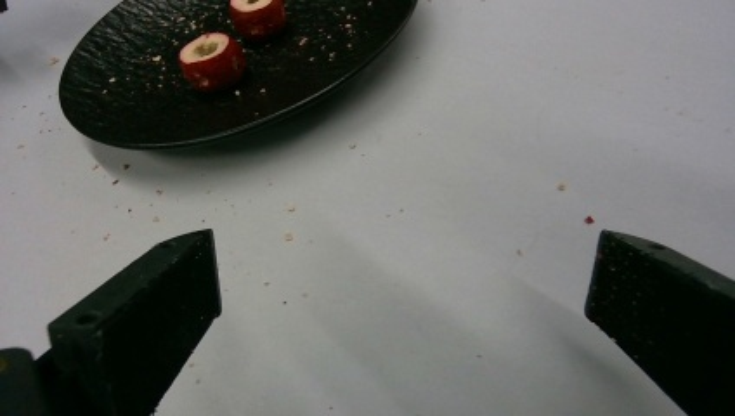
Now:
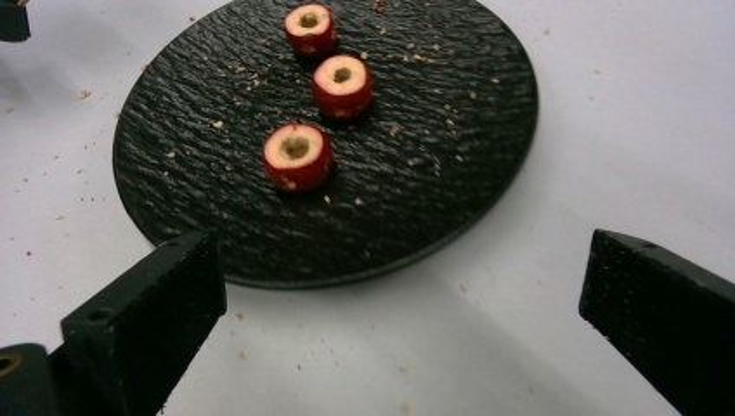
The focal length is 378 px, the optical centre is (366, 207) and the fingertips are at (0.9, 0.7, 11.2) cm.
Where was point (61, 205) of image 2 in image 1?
[22, 138]
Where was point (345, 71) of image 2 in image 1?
out of view
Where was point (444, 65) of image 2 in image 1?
out of view
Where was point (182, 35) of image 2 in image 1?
out of view
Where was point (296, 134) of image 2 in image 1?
[208, 40]
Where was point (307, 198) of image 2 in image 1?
[221, 95]
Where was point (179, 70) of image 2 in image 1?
[127, 23]
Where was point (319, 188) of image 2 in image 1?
[232, 86]
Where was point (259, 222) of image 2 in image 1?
[175, 114]
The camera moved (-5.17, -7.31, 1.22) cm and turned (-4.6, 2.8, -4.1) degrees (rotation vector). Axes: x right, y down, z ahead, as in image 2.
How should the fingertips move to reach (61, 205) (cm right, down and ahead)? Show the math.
Same point in image 1: (22, 138)
Lens distortion: small
Without the rotation = (22, 138) rotated by (4.6, -2.8, 4.1) degrees = (-14, 75)
Disparity in y = 75 − 205 = -130 px
Pixels from centre = 75 − 207 = -132 px
Depth = (focal length × move down − pixels from centre × move ahead) / disparity = (378 × (-7.31) − (-132) × 1.22) / (-130) = (-2763.18 − (-161.04)) / (-130) = -2602.14 / (-130) = 20.0 cm
Right of the camera ≈ -16.3 cm
Down from the camera ≈ -0.1 cm
Offset = (right, down, depth) − fingertips = (-16.3, -0.1, 20.0) − (0.9, 0.7, 11.2) = (-17.2, -0.8, 8.8) cm
Between the fingers? no
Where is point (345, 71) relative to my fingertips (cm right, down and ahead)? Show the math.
Same point in image 1: out of view, so can't triangulate
Depth ≈ 18.6 cm
Right of the camera = (x − centre x) × depth / focal length = (345 − 366) × 18.6 / 378 = -1.0 cm
Down from the camera = (y − centre y) × depth / focal length = (71 − 207) × 18.6 / 378 = -6.7 cm
Offset = (right, down, depth) − fingertips = (-1.0, -6.7, 18.6) − (0.9, 0.7, 11.2) = (-1.9, -7.4, 7.4) cm
Between the fingers? no
